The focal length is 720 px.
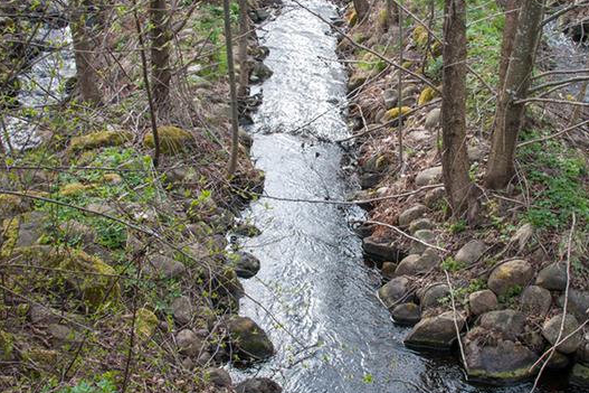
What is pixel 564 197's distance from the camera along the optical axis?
26.2 ft

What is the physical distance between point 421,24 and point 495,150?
197cm

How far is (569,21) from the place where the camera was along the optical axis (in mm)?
13632

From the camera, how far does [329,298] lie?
8.17 meters

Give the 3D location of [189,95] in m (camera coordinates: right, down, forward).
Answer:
(-1.50, -1.46, 10.60)

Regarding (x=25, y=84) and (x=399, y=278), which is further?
(x=399, y=278)

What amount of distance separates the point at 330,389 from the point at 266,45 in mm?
9478

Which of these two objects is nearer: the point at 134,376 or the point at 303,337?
the point at 134,376

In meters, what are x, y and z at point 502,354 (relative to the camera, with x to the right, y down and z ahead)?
(2.05, 1.55, 7.08)

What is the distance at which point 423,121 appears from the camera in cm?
1055

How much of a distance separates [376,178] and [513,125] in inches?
110

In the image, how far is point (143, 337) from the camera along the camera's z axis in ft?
19.1

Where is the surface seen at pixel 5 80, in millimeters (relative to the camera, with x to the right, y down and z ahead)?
(-1633, -668, 4276)

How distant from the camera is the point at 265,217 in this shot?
31.1ft

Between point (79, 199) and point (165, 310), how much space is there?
1.19 m

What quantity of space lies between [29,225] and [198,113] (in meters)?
4.37

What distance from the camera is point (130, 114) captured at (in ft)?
29.3

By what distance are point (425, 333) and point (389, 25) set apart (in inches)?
287

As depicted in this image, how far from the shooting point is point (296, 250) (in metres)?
8.98

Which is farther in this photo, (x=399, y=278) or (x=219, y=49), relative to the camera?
(x=219, y=49)

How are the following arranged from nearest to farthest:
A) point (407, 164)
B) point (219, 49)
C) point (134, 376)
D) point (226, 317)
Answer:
point (134, 376) < point (226, 317) < point (407, 164) < point (219, 49)

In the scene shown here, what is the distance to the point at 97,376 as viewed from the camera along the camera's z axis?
204 inches

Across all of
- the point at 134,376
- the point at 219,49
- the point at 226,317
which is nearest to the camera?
the point at 134,376
